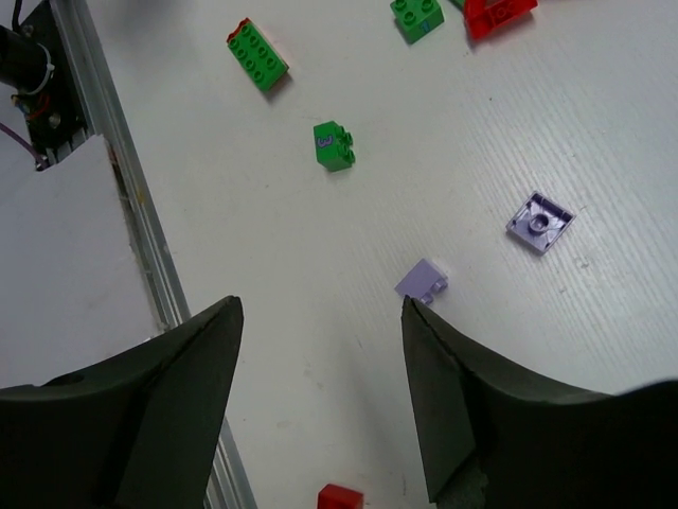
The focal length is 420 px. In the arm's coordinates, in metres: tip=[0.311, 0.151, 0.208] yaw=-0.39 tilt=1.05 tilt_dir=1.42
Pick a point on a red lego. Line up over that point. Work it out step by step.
Red lego: at (481, 18)
Where the gripper would land: (424, 308)
Gap right in the image ~ 0.052 m
Gap up in the image ~ 0.218 m
Image right, in the arm's axes = (cos(yaw), sin(yaw)) = (cos(-0.39), sin(-0.39)) = (0.925, -0.380)
Image up, in the arm's axes = (-sin(yaw), cos(yaw)) = (0.380, 0.925)
Move = gap right * image right + gap up * image up = 0.052 * (0.925, -0.380) + 0.218 * (0.380, 0.925) = (0.131, 0.182) m
Goal = tip + move = (0.311, 0.151) + (0.131, 0.182) = (0.442, 0.333) m
Distance to move = sqrt(0.131**2 + 0.182**2) = 0.224 m
Already lined up (within 0.02 m)? 0.224 >= 0.02, so no
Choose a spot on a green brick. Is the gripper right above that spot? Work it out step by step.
Green brick: at (255, 53)
Where the gripper would land: (424, 308)
Gap right in the image ~ -0.144 m
Gap up in the image ~ 0.232 m
Image right, in the arm's axes = (cos(yaw), sin(yaw)) = (cos(-0.39), sin(-0.39)) = (0.925, -0.380)
Image up, in the arm's axes = (-sin(yaw), cos(yaw)) = (0.380, 0.925)
Move = gap right * image right + gap up * image up = -0.144 * (0.925, -0.380) + 0.232 * (0.380, 0.925) = (-0.045, 0.269) m
Goal = tip + move = (0.311, 0.151) + (-0.045, 0.269) = (0.266, 0.420) m
Distance to move = sqrt((-0.045)**2 + 0.269**2) = 0.273 m
Lined up (within 0.02 m)? 0.273 >= 0.02, so no
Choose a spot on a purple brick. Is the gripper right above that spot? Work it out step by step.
Purple brick: at (425, 280)
Where the gripper would land: (424, 308)
Gap right in the image ~ 0.007 m
Gap up in the image ~ 0.020 m
Image right, in the arm's axes = (cos(yaw), sin(yaw)) = (cos(-0.39), sin(-0.39)) = (0.925, -0.380)
Image up, in the arm's axes = (-sin(yaw), cos(yaw)) = (0.380, 0.925)
Move = gap right * image right + gap up * image up = 0.007 * (0.925, -0.380) + 0.020 * (0.380, 0.925) = (0.014, 0.016) m
Goal = tip + move = (0.311, 0.151) + (0.014, 0.016) = (0.325, 0.167) m
Distance to move = sqrt(0.014**2 + 0.016**2) = 0.021 m
Lined up (within 0.02 m)? 0.021 >= 0.02, so no
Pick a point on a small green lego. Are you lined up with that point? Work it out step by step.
Small green lego: at (335, 154)
Where the gripper would land: (424, 308)
Gap right in the image ~ -0.064 m
Gap up in the image ~ 0.123 m
Image right, in the arm's axes = (cos(yaw), sin(yaw)) = (cos(-0.39), sin(-0.39)) = (0.925, -0.380)
Image up, in the arm's axes = (-sin(yaw), cos(yaw)) = (0.380, 0.925)
Move = gap right * image right + gap up * image up = -0.064 * (0.925, -0.380) + 0.123 * (0.380, 0.925) = (-0.012, 0.138) m
Goal = tip + move = (0.311, 0.151) + (-0.012, 0.138) = (0.299, 0.289) m
Distance to move = sqrt((-0.012)**2 + 0.138**2) = 0.139 m
Lined up (within 0.02 m)? 0.139 >= 0.02, so no
